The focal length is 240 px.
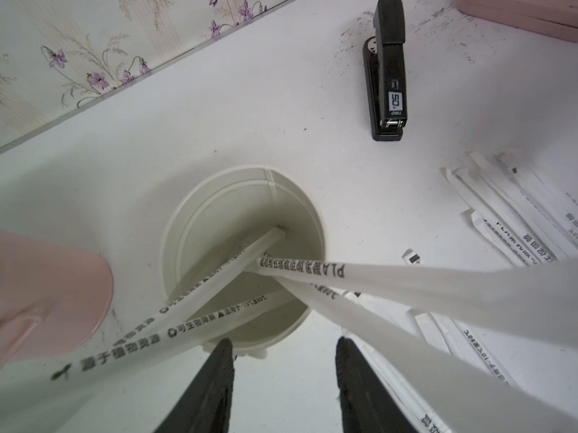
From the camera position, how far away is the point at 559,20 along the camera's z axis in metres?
0.300

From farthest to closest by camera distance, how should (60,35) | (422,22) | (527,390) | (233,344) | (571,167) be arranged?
(422,22), (60,35), (571,167), (527,390), (233,344)

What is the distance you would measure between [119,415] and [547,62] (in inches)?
23.06

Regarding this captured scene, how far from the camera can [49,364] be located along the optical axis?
225 mm

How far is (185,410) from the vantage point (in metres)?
0.061

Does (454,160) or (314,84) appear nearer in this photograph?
(454,160)

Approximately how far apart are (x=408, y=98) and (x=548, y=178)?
0.540 feet

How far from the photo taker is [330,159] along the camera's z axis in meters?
0.276

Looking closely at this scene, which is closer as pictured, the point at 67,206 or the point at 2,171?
the point at 67,206

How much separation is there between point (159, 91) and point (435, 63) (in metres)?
0.366

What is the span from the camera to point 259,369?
0.700 ft

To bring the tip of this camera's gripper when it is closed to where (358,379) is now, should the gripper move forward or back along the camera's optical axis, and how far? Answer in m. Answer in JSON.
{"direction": "back", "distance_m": 0.022}

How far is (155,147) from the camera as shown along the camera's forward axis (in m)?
0.297

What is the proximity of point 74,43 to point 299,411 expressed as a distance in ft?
1.501

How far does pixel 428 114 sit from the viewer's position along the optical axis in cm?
28.7

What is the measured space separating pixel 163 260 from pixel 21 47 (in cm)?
34.7

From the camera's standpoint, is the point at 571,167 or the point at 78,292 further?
the point at 571,167

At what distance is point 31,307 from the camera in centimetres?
16.9

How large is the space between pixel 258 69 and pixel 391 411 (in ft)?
1.183

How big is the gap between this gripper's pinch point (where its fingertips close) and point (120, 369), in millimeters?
60

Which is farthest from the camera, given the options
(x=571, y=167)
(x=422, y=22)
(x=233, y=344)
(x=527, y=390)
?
(x=422, y=22)

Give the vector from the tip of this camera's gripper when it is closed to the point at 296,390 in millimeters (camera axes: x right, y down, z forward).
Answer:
(6, 88, 111)

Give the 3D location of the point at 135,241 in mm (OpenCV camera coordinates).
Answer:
(-162, 24, 259)

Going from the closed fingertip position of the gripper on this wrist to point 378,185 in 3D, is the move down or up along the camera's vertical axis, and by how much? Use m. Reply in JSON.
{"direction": "up", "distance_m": 0.081}

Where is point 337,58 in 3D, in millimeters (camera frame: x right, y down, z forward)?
(65, -199, 325)

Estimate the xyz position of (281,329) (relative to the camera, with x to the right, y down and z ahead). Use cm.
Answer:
(-0.3, 5.2, 11.9)

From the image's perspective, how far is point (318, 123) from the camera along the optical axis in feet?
0.962
